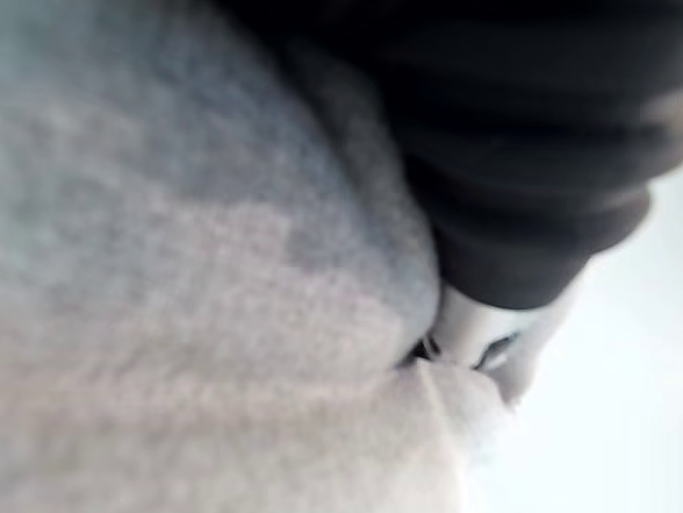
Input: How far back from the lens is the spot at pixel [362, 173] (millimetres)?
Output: 71mm.
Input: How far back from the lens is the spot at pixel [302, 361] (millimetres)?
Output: 64mm.
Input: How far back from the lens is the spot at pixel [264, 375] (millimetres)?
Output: 60mm.
